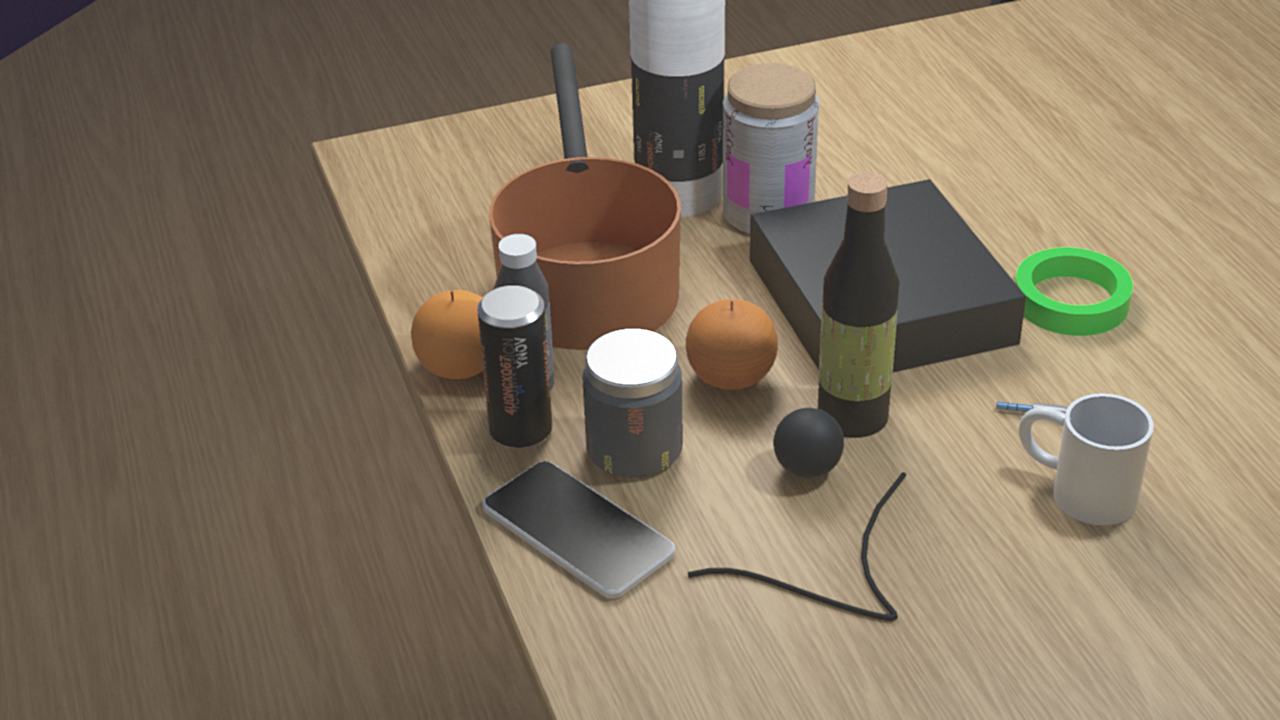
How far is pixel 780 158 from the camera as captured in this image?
65.99 inches

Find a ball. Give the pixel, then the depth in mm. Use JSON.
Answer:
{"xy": [808, 443], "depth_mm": 1430}

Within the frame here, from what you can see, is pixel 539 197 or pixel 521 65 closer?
pixel 539 197

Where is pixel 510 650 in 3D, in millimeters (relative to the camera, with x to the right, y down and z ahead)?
(-180, 405, 2536)

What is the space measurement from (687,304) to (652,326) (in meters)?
0.053

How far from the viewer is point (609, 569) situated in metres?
1.380

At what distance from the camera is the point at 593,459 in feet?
4.848

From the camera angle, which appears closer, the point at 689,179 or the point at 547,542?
the point at 547,542

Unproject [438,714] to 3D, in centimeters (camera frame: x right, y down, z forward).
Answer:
(-27.1, 47.7, 244.8)

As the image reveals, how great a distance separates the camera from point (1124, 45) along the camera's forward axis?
201.3cm

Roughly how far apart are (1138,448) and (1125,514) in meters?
0.068

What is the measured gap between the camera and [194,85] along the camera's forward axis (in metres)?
3.800

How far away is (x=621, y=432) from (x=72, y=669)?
138.6 centimetres

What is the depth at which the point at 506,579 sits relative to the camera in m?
1.386

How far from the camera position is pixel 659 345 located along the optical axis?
144.9cm

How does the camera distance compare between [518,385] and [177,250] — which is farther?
[177,250]

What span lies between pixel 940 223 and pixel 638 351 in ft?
1.195

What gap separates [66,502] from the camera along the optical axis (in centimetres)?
279.7
